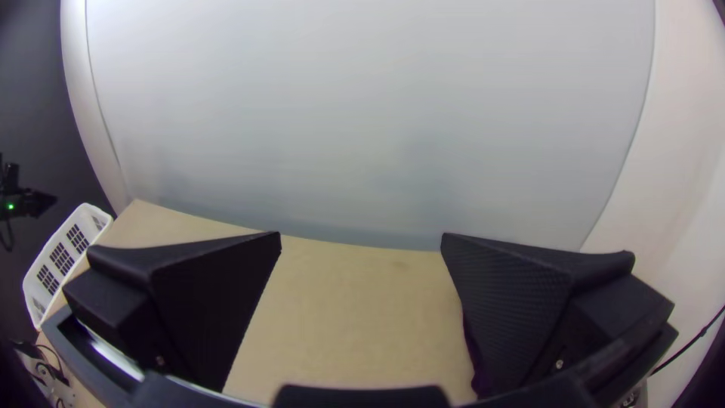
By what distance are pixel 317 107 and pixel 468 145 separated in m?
0.322

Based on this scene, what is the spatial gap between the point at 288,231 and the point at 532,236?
2.350ft

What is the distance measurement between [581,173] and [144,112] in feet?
4.202

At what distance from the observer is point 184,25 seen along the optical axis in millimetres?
441

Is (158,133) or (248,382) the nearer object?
(248,382)

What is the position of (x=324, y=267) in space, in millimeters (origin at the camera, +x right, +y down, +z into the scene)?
(-76, 185, 486)

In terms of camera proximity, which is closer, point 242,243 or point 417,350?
point 242,243

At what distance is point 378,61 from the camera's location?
0.445 metres

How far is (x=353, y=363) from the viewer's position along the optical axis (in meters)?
0.321

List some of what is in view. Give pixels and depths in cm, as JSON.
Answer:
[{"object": "t-shirt", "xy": [474, 354], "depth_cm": 30.4}]

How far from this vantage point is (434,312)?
0.393 m

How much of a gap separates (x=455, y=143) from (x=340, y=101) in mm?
249

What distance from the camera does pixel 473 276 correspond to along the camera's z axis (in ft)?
0.259

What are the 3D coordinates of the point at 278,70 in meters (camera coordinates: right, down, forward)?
(-0.174, -0.211, 0.484)

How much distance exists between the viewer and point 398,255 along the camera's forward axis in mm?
509

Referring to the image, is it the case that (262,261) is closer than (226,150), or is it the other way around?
(262,261)

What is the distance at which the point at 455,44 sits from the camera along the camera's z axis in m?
0.401

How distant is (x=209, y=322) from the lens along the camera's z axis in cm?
5.4
